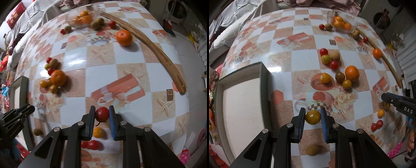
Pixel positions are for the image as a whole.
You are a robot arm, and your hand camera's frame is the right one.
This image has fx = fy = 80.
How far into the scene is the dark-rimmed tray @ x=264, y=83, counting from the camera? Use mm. 151
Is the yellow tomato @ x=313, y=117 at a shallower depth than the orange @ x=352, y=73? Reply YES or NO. YES
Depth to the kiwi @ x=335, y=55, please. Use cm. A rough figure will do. 19
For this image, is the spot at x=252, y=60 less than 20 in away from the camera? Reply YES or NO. YES
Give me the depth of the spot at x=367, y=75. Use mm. 210
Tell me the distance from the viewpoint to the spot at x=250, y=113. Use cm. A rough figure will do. 14
